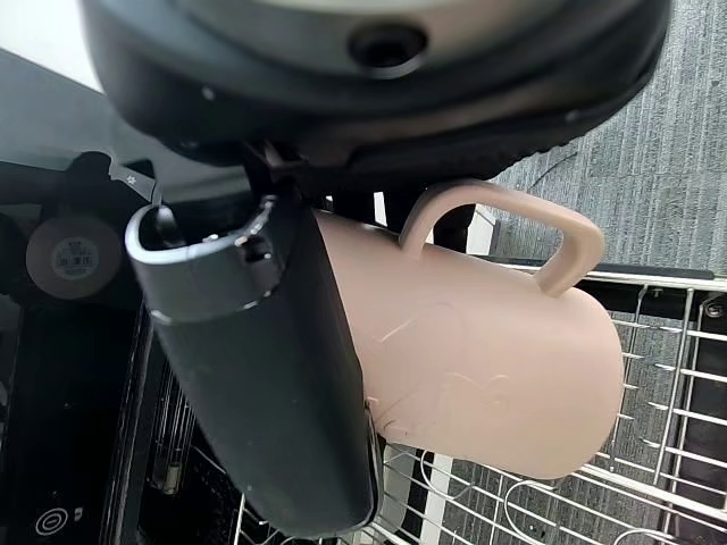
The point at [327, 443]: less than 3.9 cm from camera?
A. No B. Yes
A
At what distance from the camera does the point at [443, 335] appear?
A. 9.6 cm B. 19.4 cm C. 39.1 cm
A
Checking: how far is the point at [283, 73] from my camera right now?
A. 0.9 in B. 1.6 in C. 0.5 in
B
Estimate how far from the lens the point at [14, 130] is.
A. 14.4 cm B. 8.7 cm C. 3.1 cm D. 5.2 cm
A
